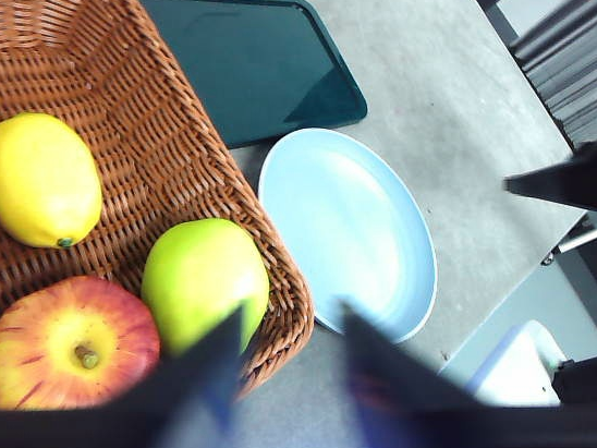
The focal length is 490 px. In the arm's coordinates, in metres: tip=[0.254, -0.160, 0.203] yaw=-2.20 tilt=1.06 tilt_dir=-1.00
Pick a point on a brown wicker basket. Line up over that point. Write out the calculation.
Brown wicker basket: pixel (186, 157)
Going straight down, the gripper lands at: (98, 432)
Gap right in the image ~ 0.008 m
Gap up in the image ~ 0.162 m
Image right, in the arm's axes = (cos(yaw), sin(yaw)) = (cos(-2.20), sin(-2.20)) = (-0.589, -0.808)
Image up, in the arm's axes = (-sin(yaw), cos(yaw)) = (0.808, -0.589)
Move = gap right * image right + gap up * image up = 0.008 * (-0.589, -0.808) + 0.162 * (0.808, -0.589) = (0.126, -0.102) m
New position = tip + move = (0.254, -0.160) + (0.126, -0.102) = (0.380, -0.262) m
Length of the move = sqrt(0.126**2 + (-0.102)**2) = 0.162 m
Lined up to begin with (within 0.02 m)? 0.162 >= 0.02, so no
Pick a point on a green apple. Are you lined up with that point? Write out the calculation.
Green apple: pixel (205, 283)
Going straight down, the gripper lands at: (98, 432)
Gap right in the image ~ 0.019 m
Gap up in the image ~ 0.059 m
Image right, in the arm's axes = (cos(yaw), sin(yaw)) = (cos(-2.20), sin(-2.20)) = (-0.589, -0.808)
Image up, in the arm's axes = (-sin(yaw), cos(yaw)) = (0.808, -0.589)
Move = gap right * image right + gap up * image up = 0.019 * (-0.589, -0.808) + 0.059 * (0.808, -0.589) = (0.036, -0.050) m
New position = tip + move = (0.254, -0.160) + (0.036, -0.050) = (0.290, -0.210) m
Length of the move = sqrt(0.036**2 + (-0.050)**2) = 0.062 m
Lined up (within 0.02 m)? 0.062 >= 0.02, so no
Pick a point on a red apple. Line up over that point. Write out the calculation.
Red apple: pixel (68, 343)
Going straight down, the gripper lands at: (98, 432)
Gap right in the image ~ -0.037 m
Gap up in the image ~ 0.020 m
Image right, in the arm's axes = (cos(yaw), sin(yaw)) = (cos(-2.20), sin(-2.20)) = (-0.589, -0.808)
Image up, in the arm's axes = (-sin(yaw), cos(yaw)) = (0.808, -0.589)
Move = gap right * image right + gap up * image up = -0.037 * (-0.589, -0.808) + 0.020 * (0.808, -0.589) = (0.038, 0.018) m
New position = tip + move = (0.254, -0.160) + (0.038, 0.018) = (0.292, -0.142) m
Length of the move = sqrt(0.038**2 + 0.018**2) = 0.042 m
Lined up to begin with (within 0.02 m)? 0.042 >= 0.02, so no
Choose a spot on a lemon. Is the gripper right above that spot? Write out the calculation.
Lemon: pixel (39, 178)
Going straight down, the gripper lands at: (98, 432)
Gap right in the image ~ -0.068 m
Gap up in the image ~ 0.100 m
Image right, in the arm's axes = (cos(yaw), sin(yaw)) = (cos(-2.20), sin(-2.20)) = (-0.589, -0.808)
Image up, in the arm's axes = (-sin(yaw), cos(yaw)) = (0.808, -0.589)
Move = gap right * image right + gap up * image up = -0.068 * (-0.589, -0.808) + 0.100 * (0.808, -0.589) = (0.121, -0.004) m
New position = tip + move = (0.254, -0.160) + (0.121, -0.004) = (0.375, -0.164) m
Length of the move = sqrt(0.121**2 + (-0.004)**2) = 0.121 m
Lined up (within 0.02 m)? 0.121 >= 0.02, so no
